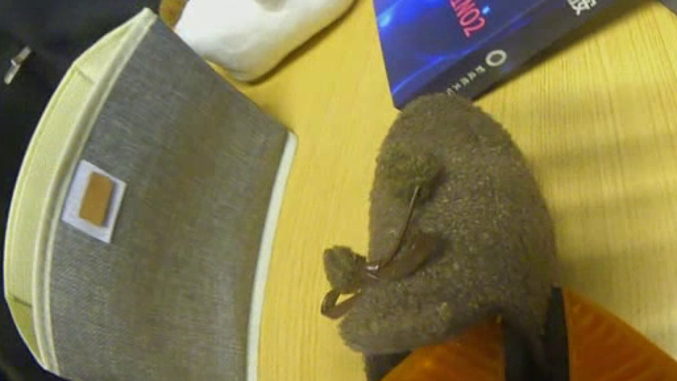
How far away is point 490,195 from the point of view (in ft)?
0.45

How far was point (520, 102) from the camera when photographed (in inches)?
10.21

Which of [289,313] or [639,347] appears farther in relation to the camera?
[289,313]

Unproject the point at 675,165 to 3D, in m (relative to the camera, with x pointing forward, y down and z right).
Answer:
(0.177, -0.010, 0.174)

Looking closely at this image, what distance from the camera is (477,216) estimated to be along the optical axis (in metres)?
0.13

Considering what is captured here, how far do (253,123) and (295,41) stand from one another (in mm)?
128

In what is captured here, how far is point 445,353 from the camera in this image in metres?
0.11

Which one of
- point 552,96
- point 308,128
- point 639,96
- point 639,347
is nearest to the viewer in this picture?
point 639,347

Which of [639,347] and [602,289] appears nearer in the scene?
[639,347]

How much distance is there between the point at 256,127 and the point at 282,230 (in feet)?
0.29

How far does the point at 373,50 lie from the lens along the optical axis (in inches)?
14.64

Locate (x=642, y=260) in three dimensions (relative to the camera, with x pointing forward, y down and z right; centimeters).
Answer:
(17.1, 4.6, 14.1)

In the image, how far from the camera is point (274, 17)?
0.36m

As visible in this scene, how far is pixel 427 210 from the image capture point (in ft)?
0.47

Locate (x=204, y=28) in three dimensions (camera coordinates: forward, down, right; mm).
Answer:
(370, -156, -140)

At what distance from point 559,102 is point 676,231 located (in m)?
0.12

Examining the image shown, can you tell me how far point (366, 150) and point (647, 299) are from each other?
219mm

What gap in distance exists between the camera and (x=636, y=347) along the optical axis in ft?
0.29

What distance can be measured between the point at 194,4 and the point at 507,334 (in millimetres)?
410

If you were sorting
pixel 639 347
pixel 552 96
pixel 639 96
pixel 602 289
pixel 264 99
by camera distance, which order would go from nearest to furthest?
1. pixel 639 347
2. pixel 602 289
3. pixel 639 96
4. pixel 552 96
5. pixel 264 99

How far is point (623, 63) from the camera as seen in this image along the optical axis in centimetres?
22.2

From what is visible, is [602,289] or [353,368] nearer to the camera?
[602,289]

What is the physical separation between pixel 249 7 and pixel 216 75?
10.3cm
